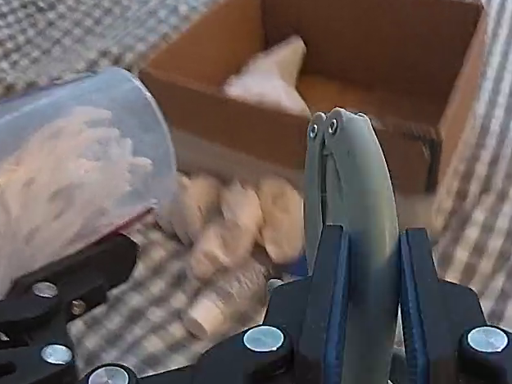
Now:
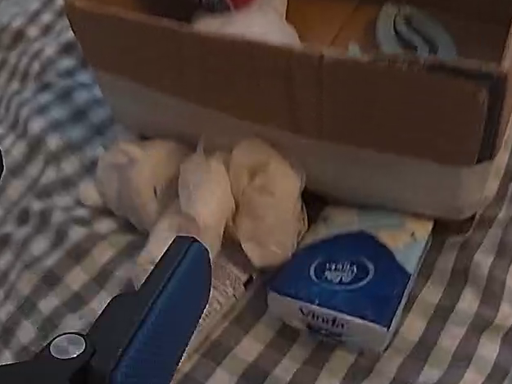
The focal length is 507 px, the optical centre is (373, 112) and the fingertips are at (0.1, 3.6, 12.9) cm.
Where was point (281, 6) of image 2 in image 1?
[293, 84]
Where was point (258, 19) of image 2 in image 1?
[279, 92]
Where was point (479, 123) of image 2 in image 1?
[424, 171]
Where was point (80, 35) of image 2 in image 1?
[153, 95]
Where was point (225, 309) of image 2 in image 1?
[252, 291]
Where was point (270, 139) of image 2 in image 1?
[285, 176]
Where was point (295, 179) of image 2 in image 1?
[301, 203]
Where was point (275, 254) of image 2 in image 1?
[288, 254]
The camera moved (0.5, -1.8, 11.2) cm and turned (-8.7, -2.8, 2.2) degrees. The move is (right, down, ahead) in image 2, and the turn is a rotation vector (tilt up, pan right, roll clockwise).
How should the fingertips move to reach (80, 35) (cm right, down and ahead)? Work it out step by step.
In image 1: (153, 95)
Lens distortion: too large to triangulate
Estimated depth ≈ 22.4 cm
Right of the camera ≈ -14.8 cm
Down from the camera ≈ -3.9 cm
Offset = (right, down, depth) - fingertips = (-14.8, -3.9, 22.4) - (0.1, 3.6, 12.9) = (-14.9, -7.5, 9.5) cm
Between the fingers? no
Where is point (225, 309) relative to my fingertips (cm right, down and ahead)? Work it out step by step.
In image 1: (252, 291)
Lens distortion: significant, but it mostly cancels in the depth
Corrected for the turn = (252, 291) rotated by (8.7, 2.8, -2.2) degrees = (287, 211)
Parallax in y = 211 - 309 = -98 px
Pixels from centre = 211 - 112 = 99 px
Depth = (focal length × move down - pixels from centre × move ahead) / parallax = (507 × (-1.8) - 99 × 11.2) / (-98) = (-912.6 - 1108.8) / (-98) = -2021.4 / (-98) = 20.6 cm
Right of the camera ≈ -6.5 cm
Down from the camera ≈ 8.7 cm
Offset = (right, down, depth) - fingertips = (-6.5, 8.7, 20.6) - (0.1, 3.6, 12.9) = (-6.6, 5.1, 7.7) cm
Between the fingers? no
